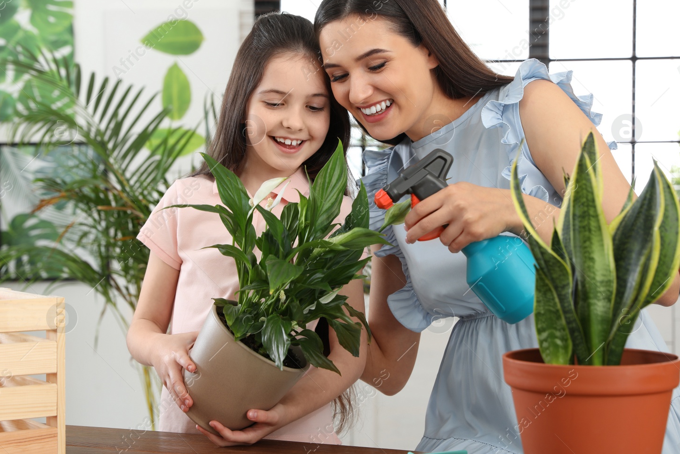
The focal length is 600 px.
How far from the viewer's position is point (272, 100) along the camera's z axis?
970mm

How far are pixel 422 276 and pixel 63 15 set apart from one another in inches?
88.9

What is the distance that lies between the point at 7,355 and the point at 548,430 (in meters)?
0.52

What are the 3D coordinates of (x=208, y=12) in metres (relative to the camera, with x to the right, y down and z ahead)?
(-0.54, -0.88, 2.47)

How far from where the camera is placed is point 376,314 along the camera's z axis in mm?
1074

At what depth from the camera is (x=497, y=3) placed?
2450mm

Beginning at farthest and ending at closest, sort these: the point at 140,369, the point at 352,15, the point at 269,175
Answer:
the point at 140,369, the point at 269,175, the point at 352,15

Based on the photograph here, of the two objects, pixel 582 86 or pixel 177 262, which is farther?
pixel 582 86

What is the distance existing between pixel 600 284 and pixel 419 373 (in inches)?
70.6

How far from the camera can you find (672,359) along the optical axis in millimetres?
459

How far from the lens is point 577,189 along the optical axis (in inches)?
18.5

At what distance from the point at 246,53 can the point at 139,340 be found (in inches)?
19.8

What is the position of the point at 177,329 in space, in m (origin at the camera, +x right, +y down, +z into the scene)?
(-0.27, 0.17, 0.99)

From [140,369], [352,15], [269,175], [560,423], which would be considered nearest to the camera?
[560,423]

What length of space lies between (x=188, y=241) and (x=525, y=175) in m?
0.55

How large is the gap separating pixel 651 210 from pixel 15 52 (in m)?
2.62

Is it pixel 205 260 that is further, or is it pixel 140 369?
pixel 140 369

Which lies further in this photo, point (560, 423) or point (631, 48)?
point (631, 48)

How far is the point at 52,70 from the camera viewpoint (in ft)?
6.03

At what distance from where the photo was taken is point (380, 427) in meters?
2.21

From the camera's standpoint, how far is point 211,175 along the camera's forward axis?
3.56 feet

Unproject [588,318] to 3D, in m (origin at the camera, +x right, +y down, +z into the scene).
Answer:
(0.19, 0.07, 0.46)

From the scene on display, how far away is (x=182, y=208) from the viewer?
1.04m
